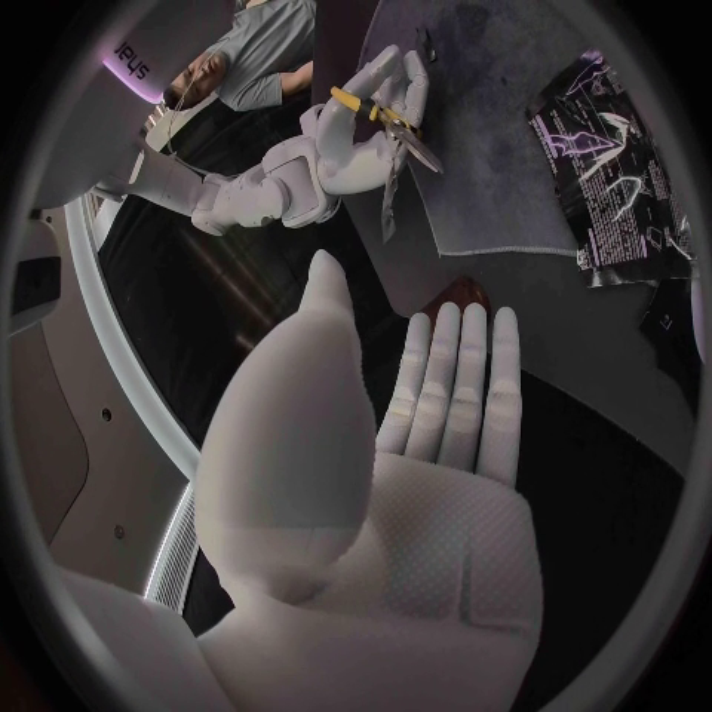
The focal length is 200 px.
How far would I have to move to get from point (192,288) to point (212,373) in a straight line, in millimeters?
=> Roughly 508 millimeters
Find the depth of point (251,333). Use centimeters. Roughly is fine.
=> Roughly 128 centimeters
